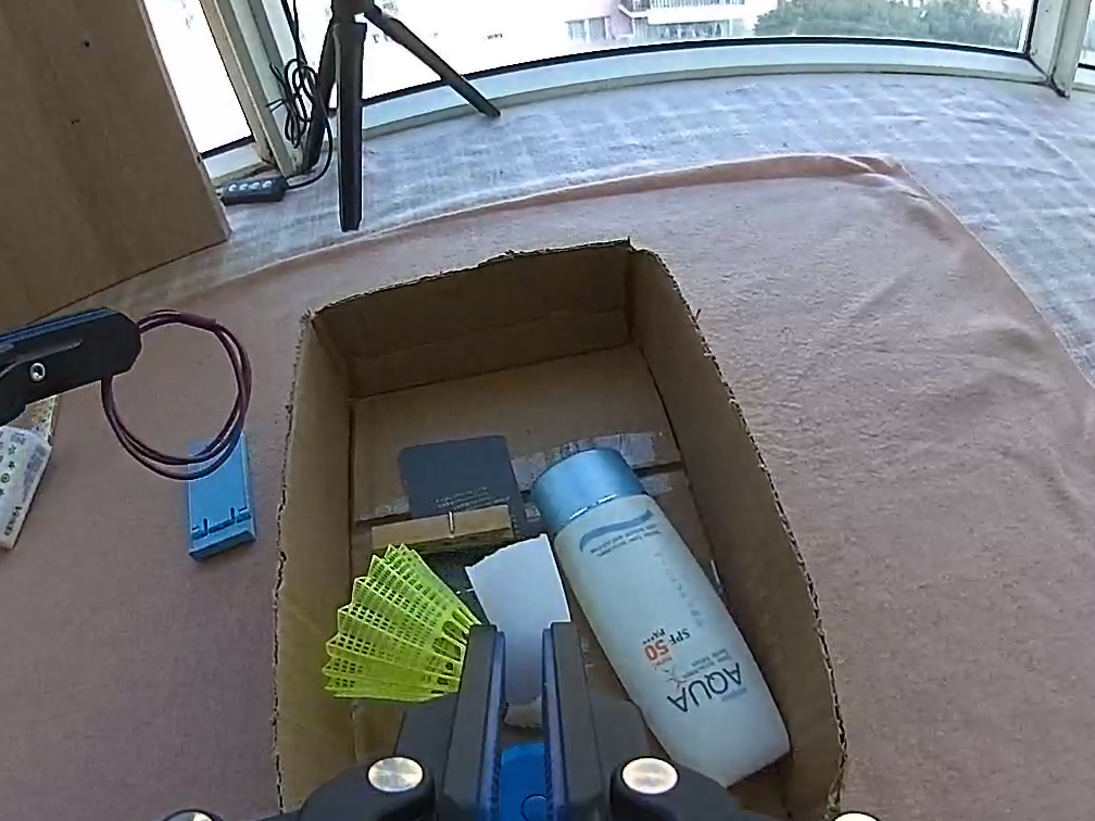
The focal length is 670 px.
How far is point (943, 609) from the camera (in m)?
0.242
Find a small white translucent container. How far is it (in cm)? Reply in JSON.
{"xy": [520, 586], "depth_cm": 13.1}
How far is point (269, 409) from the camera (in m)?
0.365
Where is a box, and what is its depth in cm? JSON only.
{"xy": [300, 478], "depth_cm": 25.9}
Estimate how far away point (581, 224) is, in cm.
42.0
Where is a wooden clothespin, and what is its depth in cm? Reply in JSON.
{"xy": [441, 528], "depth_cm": 27.9}
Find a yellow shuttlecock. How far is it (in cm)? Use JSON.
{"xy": [400, 642], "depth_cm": 21.8}
